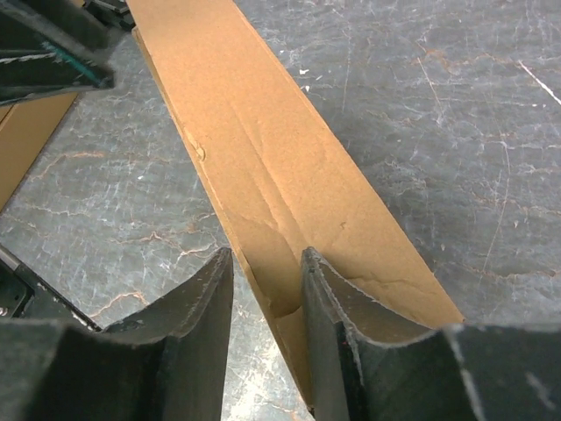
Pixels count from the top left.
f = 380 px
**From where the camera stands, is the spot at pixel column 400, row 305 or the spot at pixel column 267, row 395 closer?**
The spot at pixel column 400, row 305

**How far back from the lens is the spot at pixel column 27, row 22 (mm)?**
Around 187 mm

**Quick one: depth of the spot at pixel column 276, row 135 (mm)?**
Around 177 mm

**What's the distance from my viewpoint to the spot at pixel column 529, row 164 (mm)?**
Around 315 mm

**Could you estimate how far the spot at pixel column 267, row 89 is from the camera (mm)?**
Around 189 mm

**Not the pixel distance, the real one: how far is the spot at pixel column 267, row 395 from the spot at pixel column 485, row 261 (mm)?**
Around 205 mm

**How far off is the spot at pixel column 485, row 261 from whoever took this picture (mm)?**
Around 299 mm

